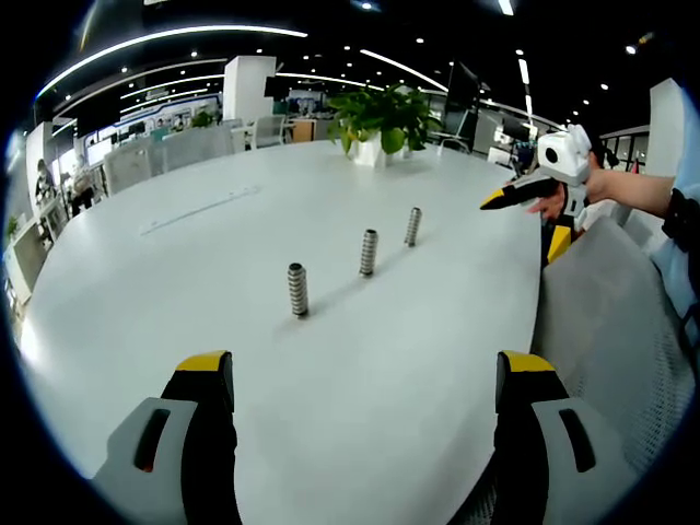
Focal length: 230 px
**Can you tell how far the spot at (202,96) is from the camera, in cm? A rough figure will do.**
381 centimeters

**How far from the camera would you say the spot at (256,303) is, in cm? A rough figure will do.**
22 centimeters

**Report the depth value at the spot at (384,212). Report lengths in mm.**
433 millimeters

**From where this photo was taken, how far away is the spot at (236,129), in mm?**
2522 millimeters

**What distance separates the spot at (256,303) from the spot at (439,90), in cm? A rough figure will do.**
708 centimeters

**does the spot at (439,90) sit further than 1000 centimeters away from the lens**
No

